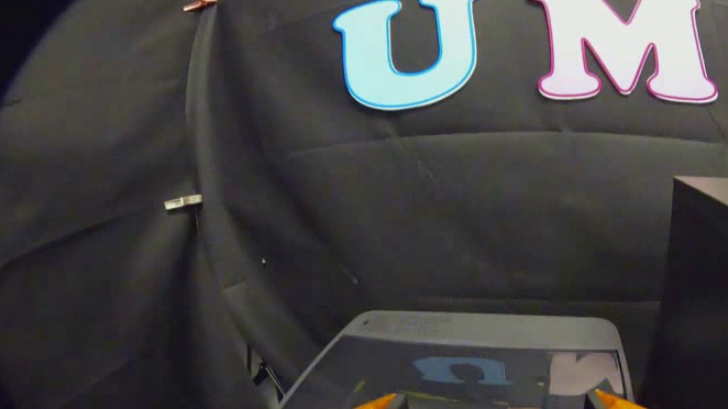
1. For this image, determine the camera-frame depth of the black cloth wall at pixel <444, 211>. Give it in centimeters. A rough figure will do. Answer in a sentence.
The black cloth wall at pixel <444, 211> has a depth from the camera of 70 cm.
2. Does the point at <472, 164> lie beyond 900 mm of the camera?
No.
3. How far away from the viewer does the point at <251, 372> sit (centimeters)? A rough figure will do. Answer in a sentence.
The range from the camera to the point at <251, 372> is 105 cm.
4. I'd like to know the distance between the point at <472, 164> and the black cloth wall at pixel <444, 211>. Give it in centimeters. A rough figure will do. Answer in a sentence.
The vector from the point at <472, 164> to the black cloth wall at pixel <444, 211> has a length of 12 cm.
